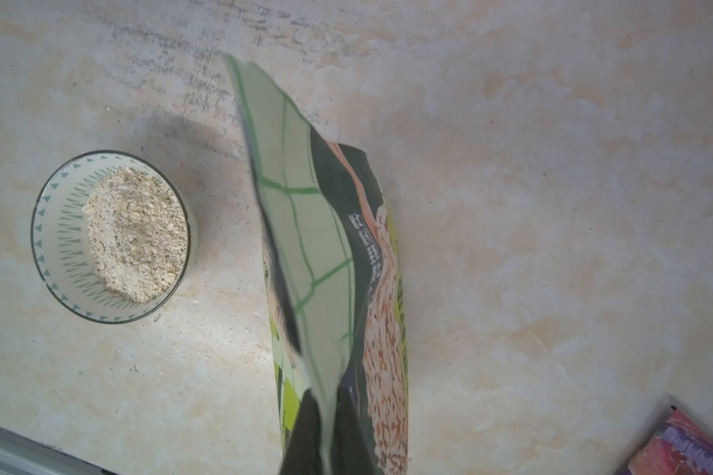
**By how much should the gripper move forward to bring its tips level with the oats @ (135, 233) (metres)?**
0.14 m

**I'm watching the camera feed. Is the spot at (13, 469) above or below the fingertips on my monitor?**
below

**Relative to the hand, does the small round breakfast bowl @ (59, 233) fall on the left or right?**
left

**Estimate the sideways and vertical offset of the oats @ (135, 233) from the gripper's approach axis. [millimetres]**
left by 151 mm, down by 23 mm

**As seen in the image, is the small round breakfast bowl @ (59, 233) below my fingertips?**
no

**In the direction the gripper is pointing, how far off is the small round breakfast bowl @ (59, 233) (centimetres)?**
13 cm

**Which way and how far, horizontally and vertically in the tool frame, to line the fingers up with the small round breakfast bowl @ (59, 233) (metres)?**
left by 0.20 m, down by 0.02 m

